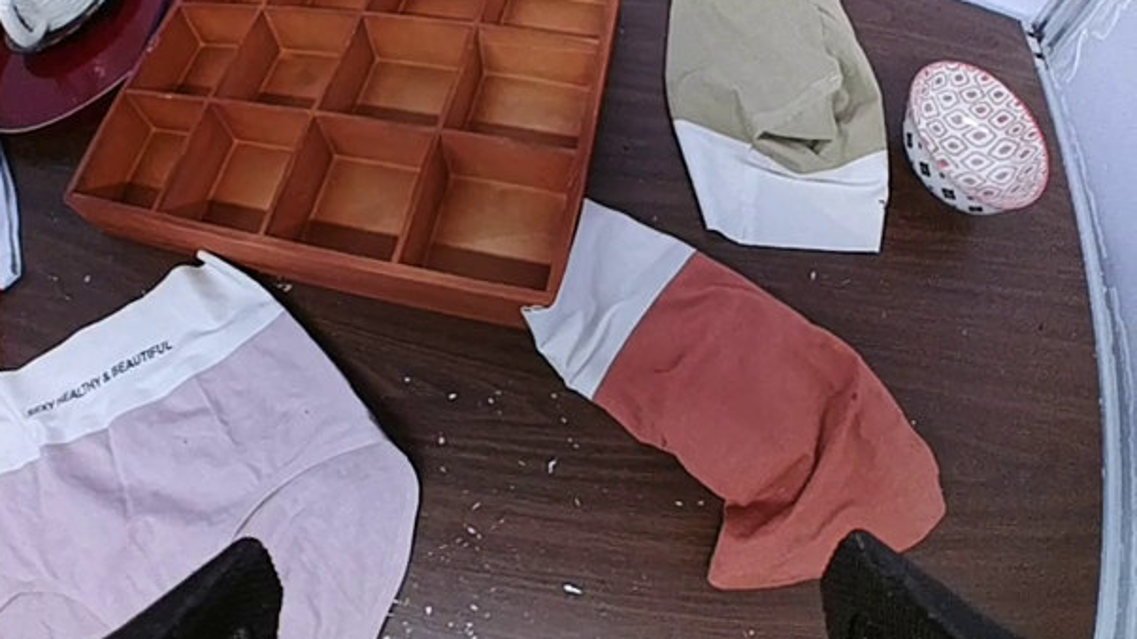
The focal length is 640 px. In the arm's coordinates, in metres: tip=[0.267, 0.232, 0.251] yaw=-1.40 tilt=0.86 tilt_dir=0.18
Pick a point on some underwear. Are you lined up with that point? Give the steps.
Underwear: pixel (191, 425)
Spot straight below the gripper: (556, 547)
Error right in the image: about -0.216 m
Error up in the image: about 0.059 m
Image right, in the arm's axes = (cos(yaw), sin(yaw)) = (cos(-1.40), sin(-1.40)) = (0.170, -0.985)
Image up, in the arm's axes = (-sin(yaw), cos(yaw)) = (0.985, 0.170)
Move = error right * image right + error up * image up = -0.216 * (0.170, -0.985) + 0.059 * (0.985, 0.170) = (0.021, 0.223) m
Target = tip + move = (0.267, 0.232) + (0.021, 0.223) = (0.288, 0.455) m
Distance to move = sqrt(0.021^2 + 0.223^2) = 0.224 m
Lined up (within 0.02 m)? 0.224 >= 0.02, so no
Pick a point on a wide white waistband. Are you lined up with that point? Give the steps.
Wide white waistband: pixel (129, 359)
Spot straight below the gripper: (556, 547)
Error right in the image: about -0.272 m
Error up in the image: about 0.098 m
Image right, in the arm's axes = (cos(yaw), sin(yaw)) = (cos(-1.40), sin(-1.40)) = (0.170, -0.985)
Image up, in the arm's axes = (-sin(yaw), cos(yaw)) = (0.985, 0.170)
Move = error right * image right + error up * image up = -0.272 * (0.170, -0.985) + 0.098 * (0.985, 0.170) = (0.050, 0.285) m
Target = tip + move = (0.267, 0.232) + (0.050, 0.285) = (0.317, 0.517) m
Distance to move = sqrt(0.050^2 + 0.285^2) = 0.289 m
Lined up (within 0.02 m)? 0.289 >= 0.02, so no
